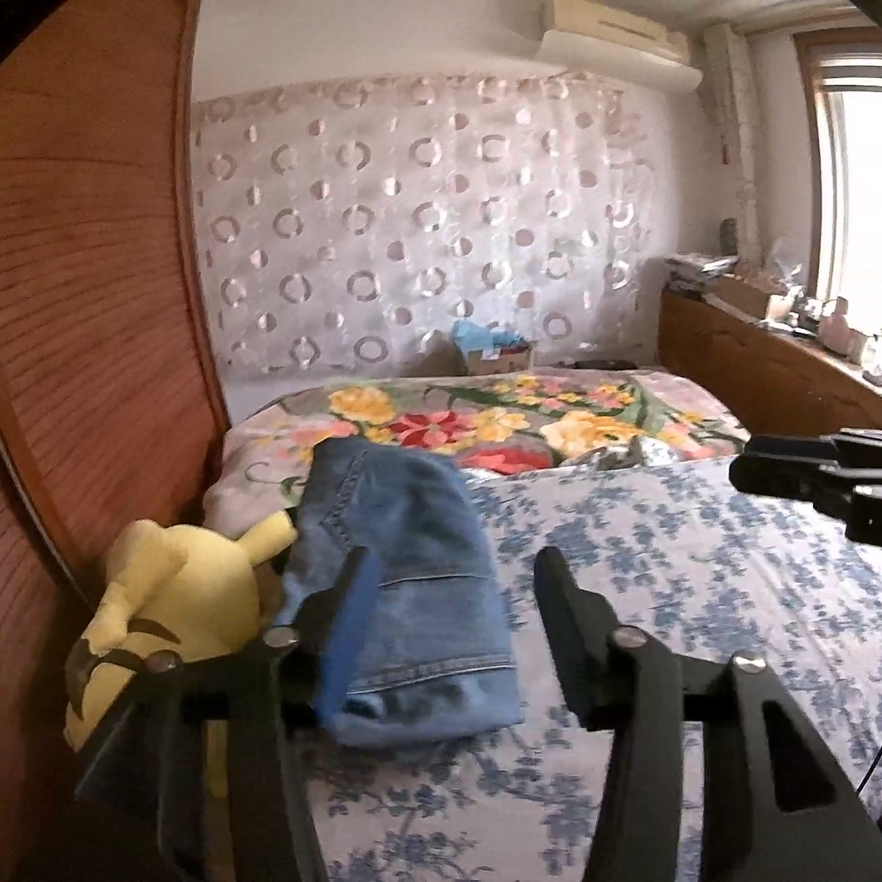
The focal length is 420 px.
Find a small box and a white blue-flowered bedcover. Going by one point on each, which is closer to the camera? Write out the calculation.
Small box: pixel (508, 359), depth ≈ 185.9 cm
White blue-flowered bedcover: pixel (720, 570), depth ≈ 32.4 cm
Depths: 32.4 < 185.9
Closer to the camera: white blue-flowered bedcover
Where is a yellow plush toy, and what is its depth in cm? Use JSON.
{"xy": [180, 592], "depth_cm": 39.2}
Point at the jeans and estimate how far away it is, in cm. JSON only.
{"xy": [437, 663], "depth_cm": 22.6}
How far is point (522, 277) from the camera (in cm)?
192.8
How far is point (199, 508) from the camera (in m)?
0.879
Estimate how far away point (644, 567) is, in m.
0.340
